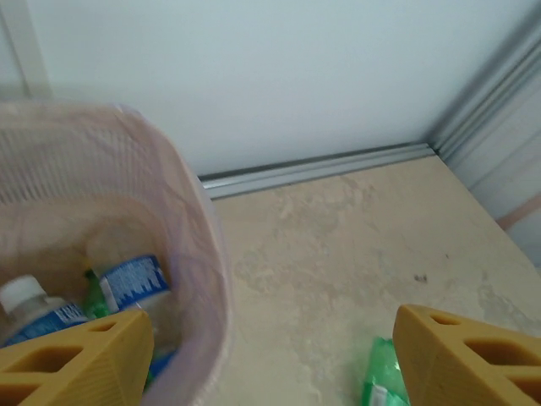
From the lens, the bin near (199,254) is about 22.4 cm away.
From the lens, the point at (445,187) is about 81.9 cm away.
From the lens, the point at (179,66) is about 47.8 cm away.
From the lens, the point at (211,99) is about 54.9 cm away.
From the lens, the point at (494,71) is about 78.6 cm away.
